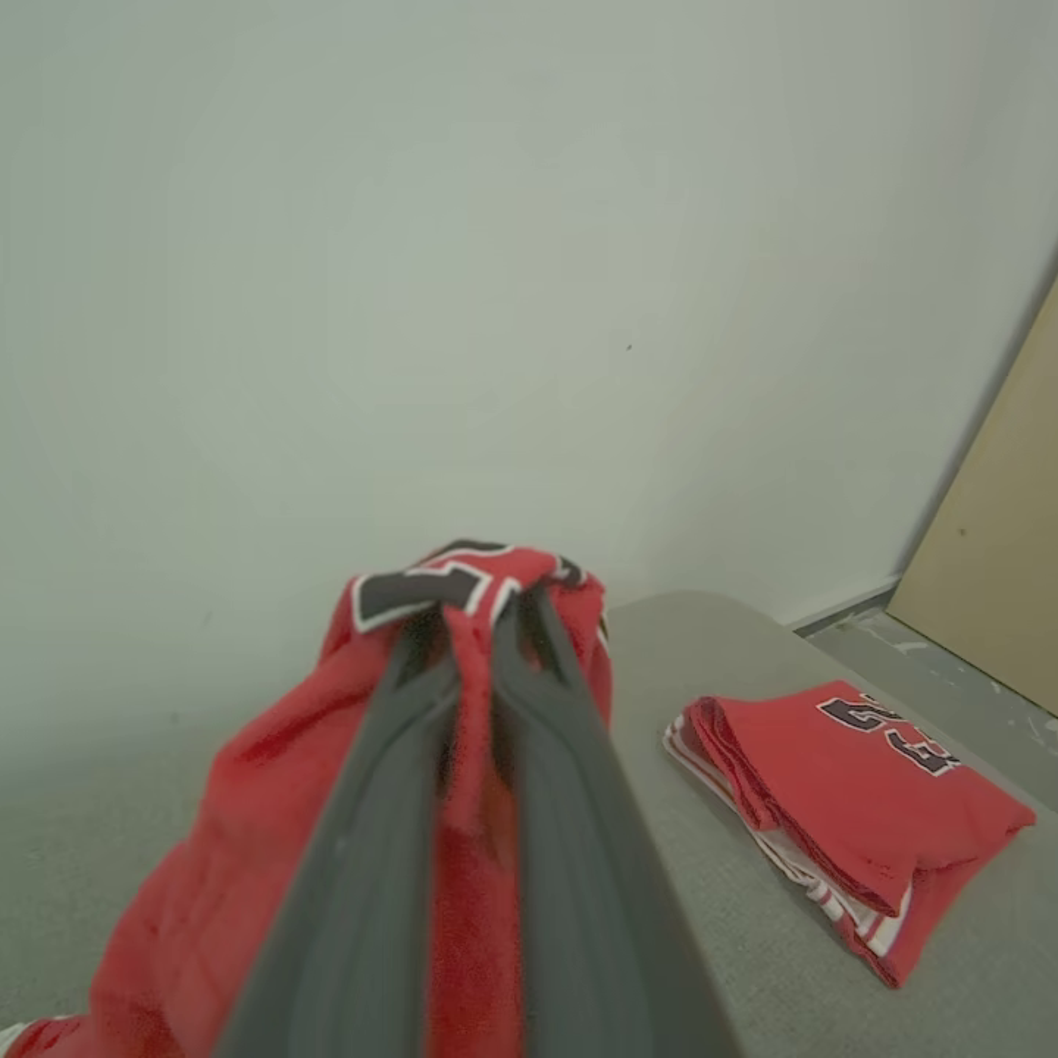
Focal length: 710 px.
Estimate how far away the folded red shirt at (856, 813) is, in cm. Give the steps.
Actual size ≈ 18.1 cm
Edges: (712, 697), (957, 895)
Size in the image = √((957 - 712)² + (895 - 697)²) = 315 px
Depth = focal length × actual size / size in the image = 710 × 18.1 / 315 = 40.8 cm
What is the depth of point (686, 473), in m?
0.815
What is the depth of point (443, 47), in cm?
45.0
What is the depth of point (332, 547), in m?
0.583
